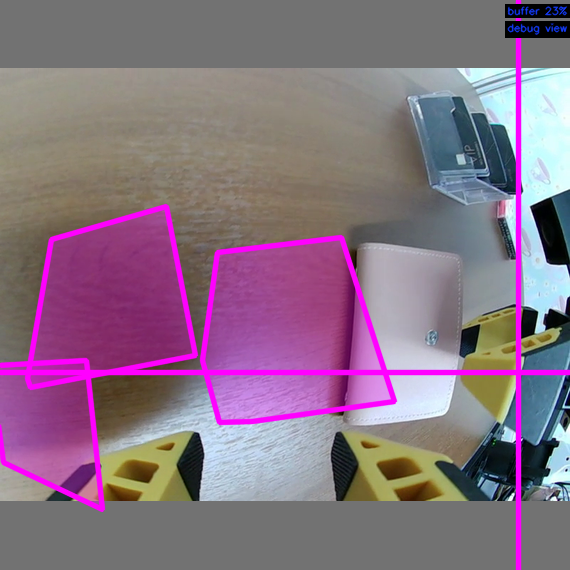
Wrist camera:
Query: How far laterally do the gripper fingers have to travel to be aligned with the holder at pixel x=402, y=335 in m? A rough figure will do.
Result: right: 0.07
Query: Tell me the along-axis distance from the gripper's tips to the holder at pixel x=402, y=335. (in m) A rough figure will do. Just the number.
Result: 0.07
